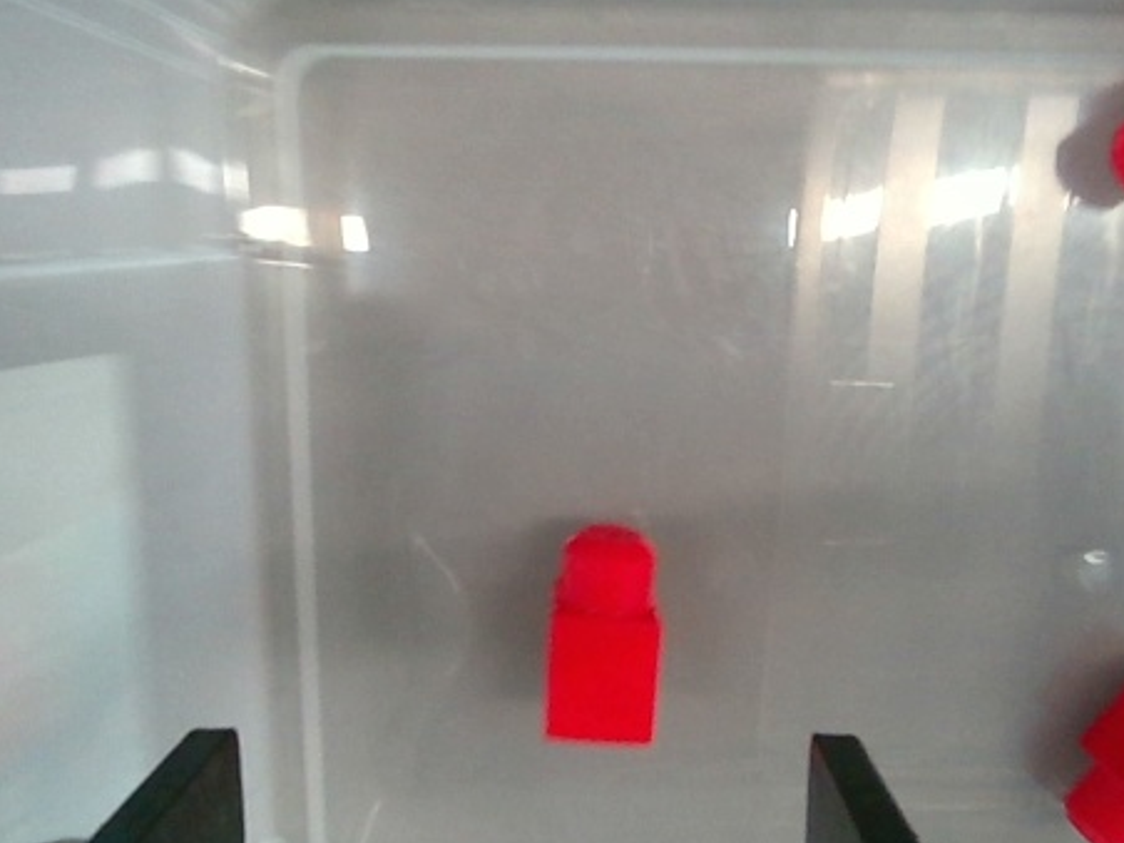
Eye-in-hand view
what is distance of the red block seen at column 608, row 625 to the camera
It's 26.4 cm away.
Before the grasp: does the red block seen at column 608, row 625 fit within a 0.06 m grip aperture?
Yes.
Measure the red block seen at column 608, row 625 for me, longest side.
Somewhere around 6.1 cm.
